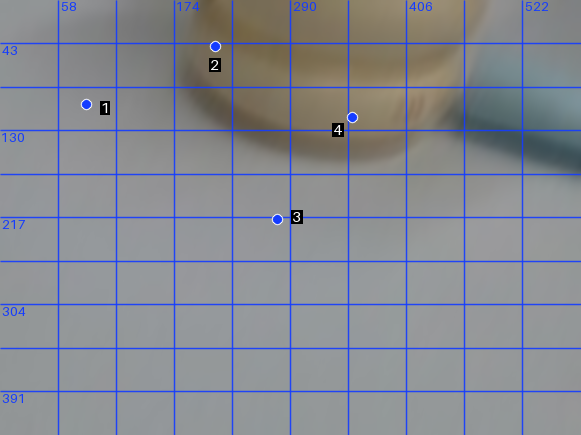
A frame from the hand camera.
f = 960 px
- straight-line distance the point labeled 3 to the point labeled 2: 7.2 centimetres
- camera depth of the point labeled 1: 34.2 centimetres
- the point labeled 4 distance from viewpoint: 33.6 centimetres
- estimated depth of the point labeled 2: 34.2 centimetres
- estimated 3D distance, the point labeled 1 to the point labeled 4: 9.4 centimetres
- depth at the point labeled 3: 31.1 centimetres
